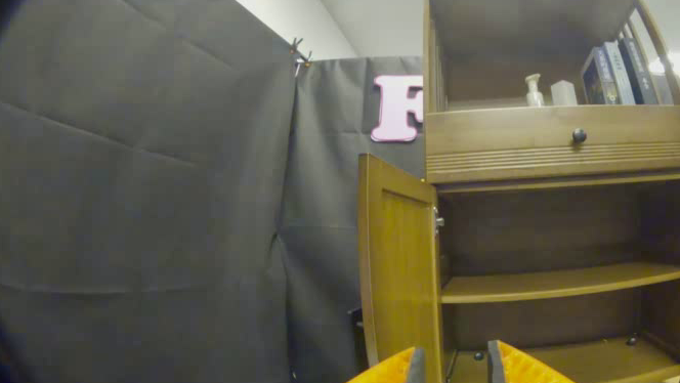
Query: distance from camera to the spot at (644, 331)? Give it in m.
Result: 0.577 m
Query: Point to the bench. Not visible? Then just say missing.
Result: missing
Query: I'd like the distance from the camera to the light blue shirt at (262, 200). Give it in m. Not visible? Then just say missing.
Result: missing
